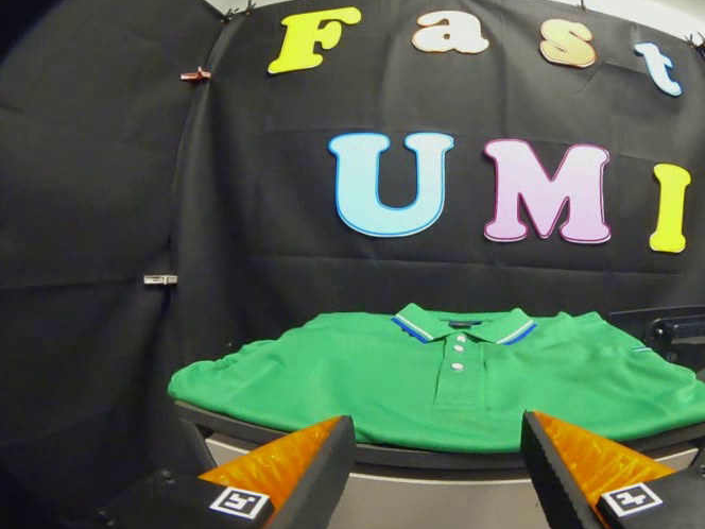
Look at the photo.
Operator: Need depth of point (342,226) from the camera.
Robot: about 95.1 centimetres
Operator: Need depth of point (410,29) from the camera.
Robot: about 84.8 centimetres
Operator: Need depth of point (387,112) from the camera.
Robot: about 89.1 centimetres
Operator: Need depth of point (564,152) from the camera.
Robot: about 78.4 centimetres
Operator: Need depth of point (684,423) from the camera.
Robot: about 12.1 centimetres
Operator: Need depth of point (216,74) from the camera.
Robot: about 99.7 centimetres
